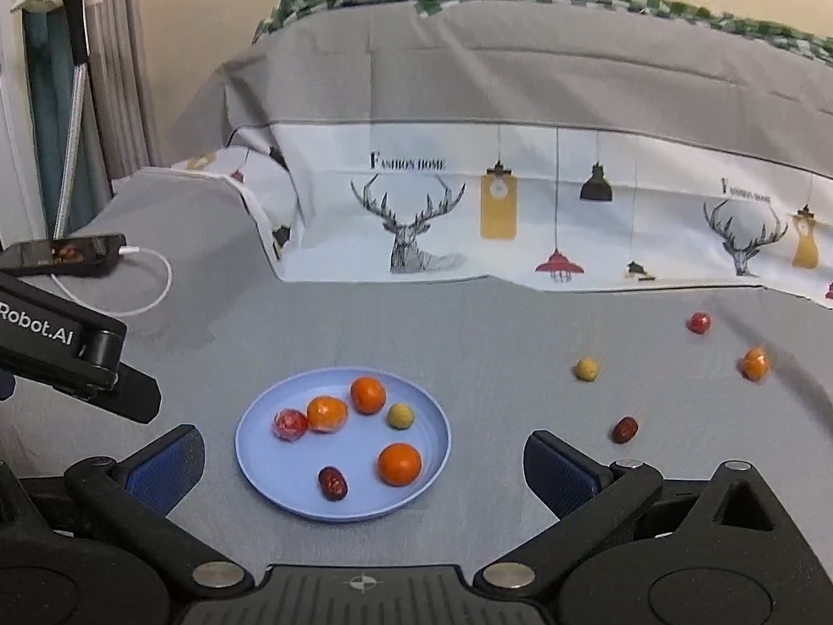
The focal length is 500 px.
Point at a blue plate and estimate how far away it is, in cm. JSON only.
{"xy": [283, 470], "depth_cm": 43.3}
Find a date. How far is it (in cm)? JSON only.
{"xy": [330, 479], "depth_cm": 40.3}
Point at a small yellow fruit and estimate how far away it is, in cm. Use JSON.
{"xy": [400, 416], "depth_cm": 47.0}
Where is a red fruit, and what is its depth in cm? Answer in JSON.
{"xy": [290, 422], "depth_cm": 45.9}
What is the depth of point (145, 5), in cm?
95.9
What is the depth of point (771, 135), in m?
0.602
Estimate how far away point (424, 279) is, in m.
0.738
